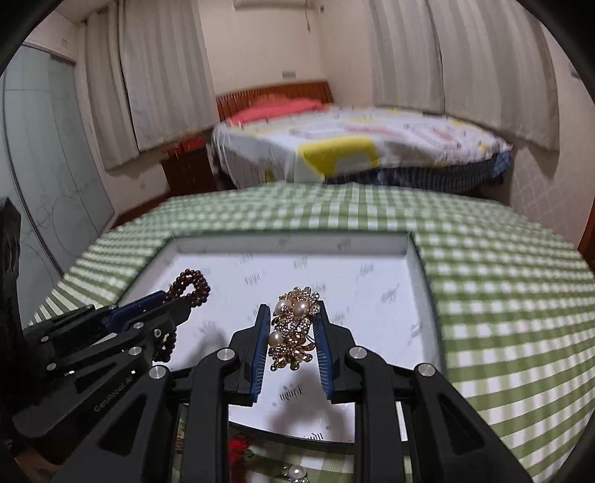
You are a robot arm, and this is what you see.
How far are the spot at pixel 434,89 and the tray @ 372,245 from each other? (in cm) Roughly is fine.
169 cm

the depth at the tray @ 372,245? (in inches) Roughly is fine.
10 in

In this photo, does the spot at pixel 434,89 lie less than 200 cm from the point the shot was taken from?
Yes

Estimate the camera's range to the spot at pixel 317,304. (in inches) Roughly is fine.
5 in

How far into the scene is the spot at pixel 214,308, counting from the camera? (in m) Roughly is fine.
0.23 m

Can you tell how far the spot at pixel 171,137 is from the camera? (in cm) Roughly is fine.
188 cm

